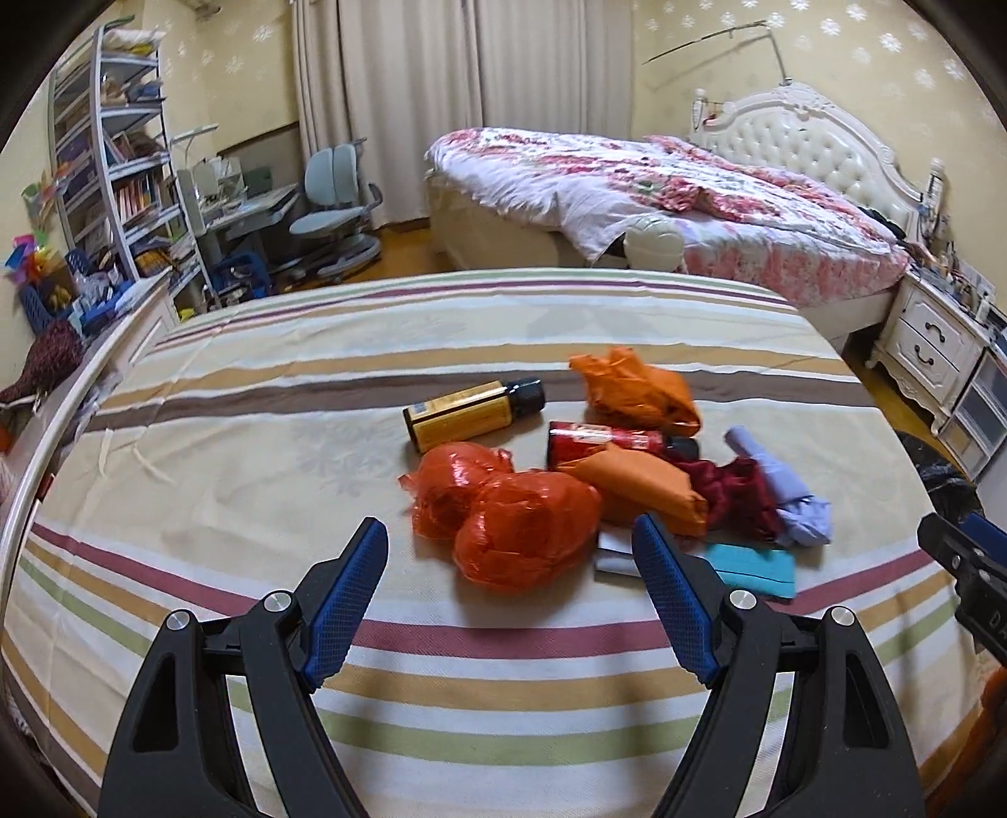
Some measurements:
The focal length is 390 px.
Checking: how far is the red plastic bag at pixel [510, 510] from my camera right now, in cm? 11.9cm
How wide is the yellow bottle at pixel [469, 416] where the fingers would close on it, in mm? 24mm
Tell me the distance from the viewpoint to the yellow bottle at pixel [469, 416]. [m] 0.185m
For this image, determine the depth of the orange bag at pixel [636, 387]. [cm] 16.7cm
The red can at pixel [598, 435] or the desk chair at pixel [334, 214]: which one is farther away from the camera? The desk chair
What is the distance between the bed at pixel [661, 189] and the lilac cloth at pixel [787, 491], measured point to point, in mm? 654mm
